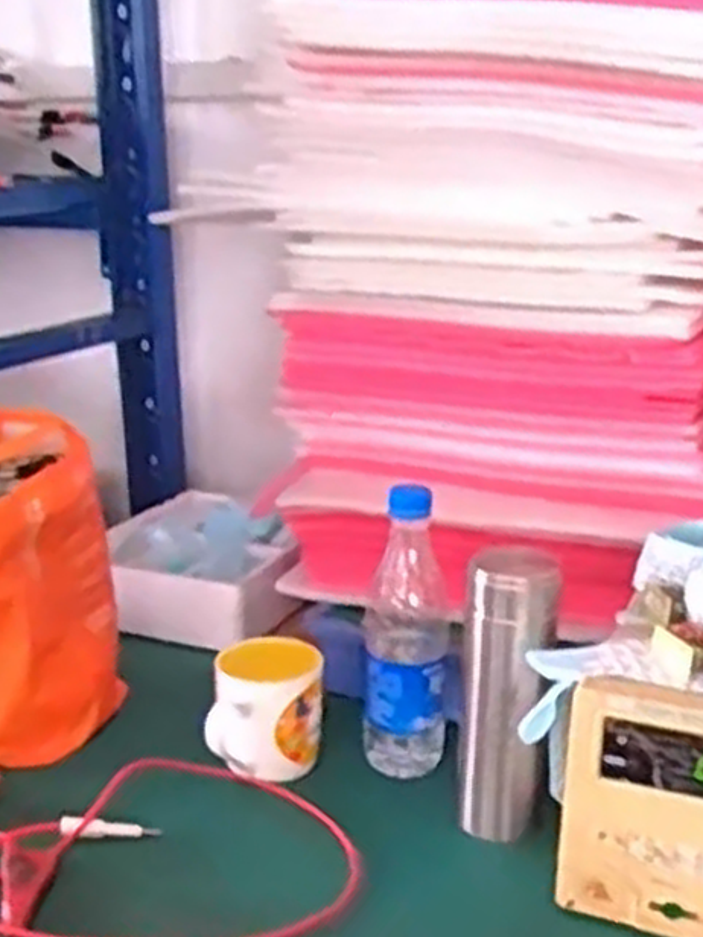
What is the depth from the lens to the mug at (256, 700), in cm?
89.9
